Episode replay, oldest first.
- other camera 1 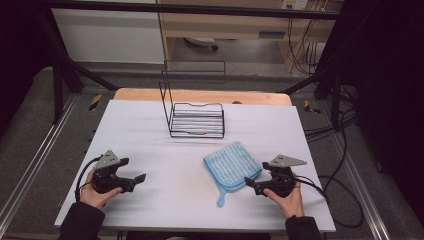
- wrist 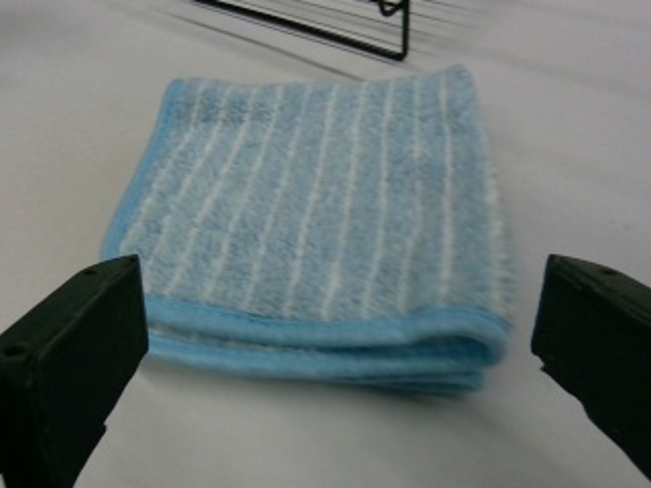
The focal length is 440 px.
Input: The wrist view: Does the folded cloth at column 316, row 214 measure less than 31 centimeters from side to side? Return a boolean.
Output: true
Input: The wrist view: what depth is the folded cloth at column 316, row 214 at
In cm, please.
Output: about 17.1 centimeters
